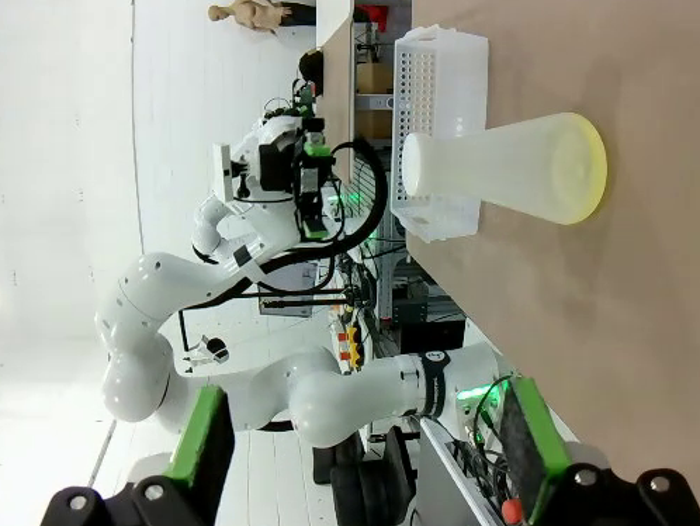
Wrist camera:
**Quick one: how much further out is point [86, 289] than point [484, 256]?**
About 379 centimeters

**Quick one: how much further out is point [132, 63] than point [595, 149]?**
About 360 centimeters

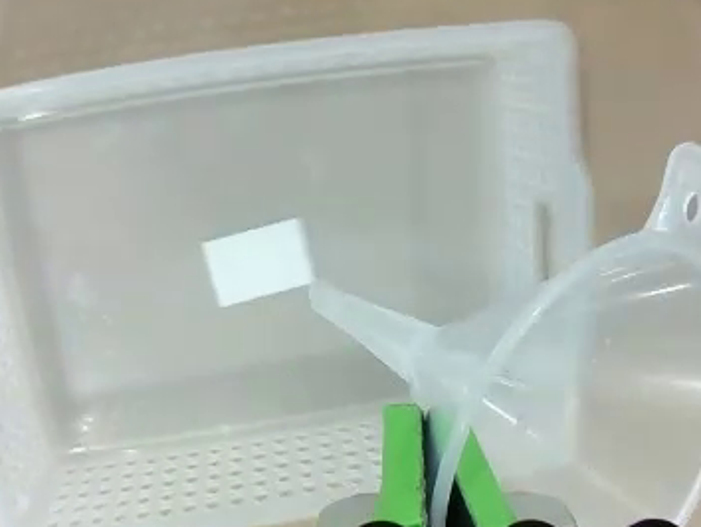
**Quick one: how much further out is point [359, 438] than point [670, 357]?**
About 21 centimeters

